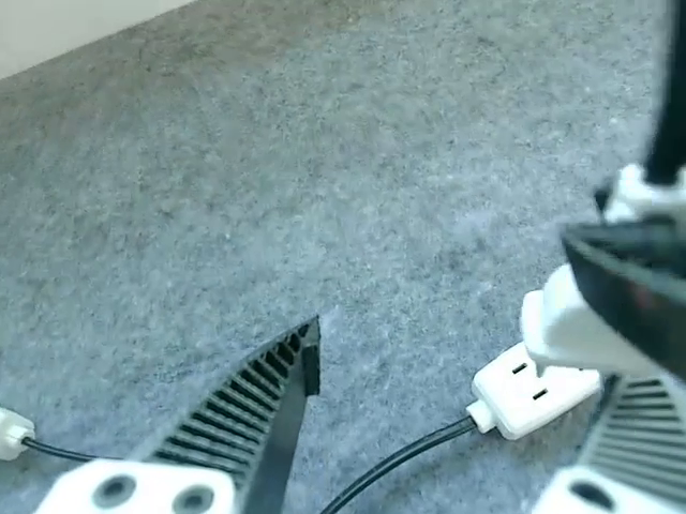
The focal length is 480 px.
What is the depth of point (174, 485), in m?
0.071
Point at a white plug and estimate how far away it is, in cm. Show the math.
Location: (15, 427)
Endpoints: (17, 414), (17, 456)
Apparent size = 456 − 414 = 42 px
Real size ≈ 1.9 cm
Distance from the camera = focal length × real size / apparent size = 480 × 1.9 / 42 = 21.7 cm
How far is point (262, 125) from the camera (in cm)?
30.5
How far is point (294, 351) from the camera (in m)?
0.111
